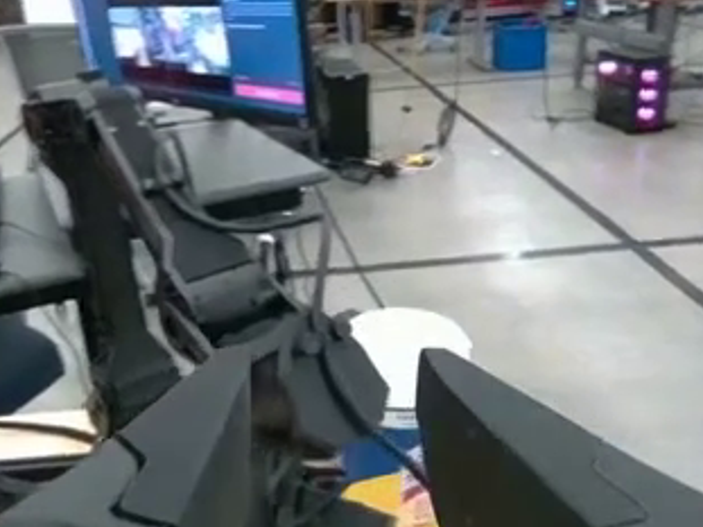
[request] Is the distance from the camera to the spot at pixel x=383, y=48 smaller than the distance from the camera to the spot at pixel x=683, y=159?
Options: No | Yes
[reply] No
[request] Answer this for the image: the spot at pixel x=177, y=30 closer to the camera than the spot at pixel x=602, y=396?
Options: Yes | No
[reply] Yes
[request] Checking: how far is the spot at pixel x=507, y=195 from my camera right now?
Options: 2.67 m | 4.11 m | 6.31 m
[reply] 4.11 m
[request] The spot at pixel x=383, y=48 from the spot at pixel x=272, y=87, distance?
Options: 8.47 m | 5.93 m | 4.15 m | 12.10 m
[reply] 5.93 m
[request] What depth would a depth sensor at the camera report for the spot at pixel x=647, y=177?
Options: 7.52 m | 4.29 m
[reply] 4.29 m
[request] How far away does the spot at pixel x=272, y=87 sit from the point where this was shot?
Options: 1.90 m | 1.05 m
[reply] 1.05 m
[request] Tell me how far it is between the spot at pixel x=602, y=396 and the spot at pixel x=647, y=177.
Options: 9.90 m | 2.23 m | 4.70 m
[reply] 2.23 m
